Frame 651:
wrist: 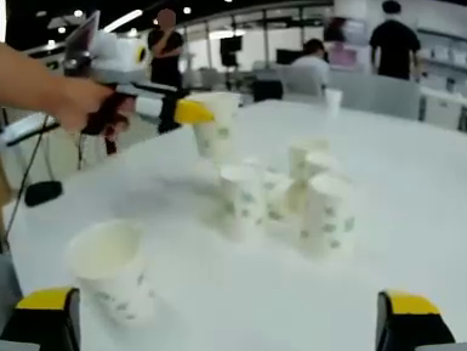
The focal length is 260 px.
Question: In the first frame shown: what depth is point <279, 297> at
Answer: 22.7 cm.

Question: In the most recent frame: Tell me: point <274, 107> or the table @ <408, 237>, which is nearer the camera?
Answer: The table @ <408, 237>.

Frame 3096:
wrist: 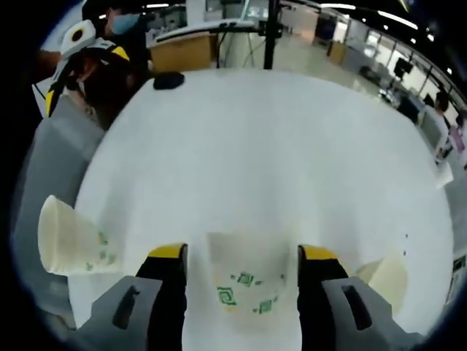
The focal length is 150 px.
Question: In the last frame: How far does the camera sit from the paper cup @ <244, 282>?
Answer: 12.9 cm.

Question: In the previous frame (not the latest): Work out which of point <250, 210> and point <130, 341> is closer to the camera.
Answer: Point <130, 341>.

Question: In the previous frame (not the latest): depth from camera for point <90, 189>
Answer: 46.8 cm.

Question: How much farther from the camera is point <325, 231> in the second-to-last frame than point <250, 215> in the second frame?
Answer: 8.7 cm.

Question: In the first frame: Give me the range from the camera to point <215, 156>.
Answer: 34.6 cm.

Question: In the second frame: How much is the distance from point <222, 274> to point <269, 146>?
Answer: 18.8 cm.

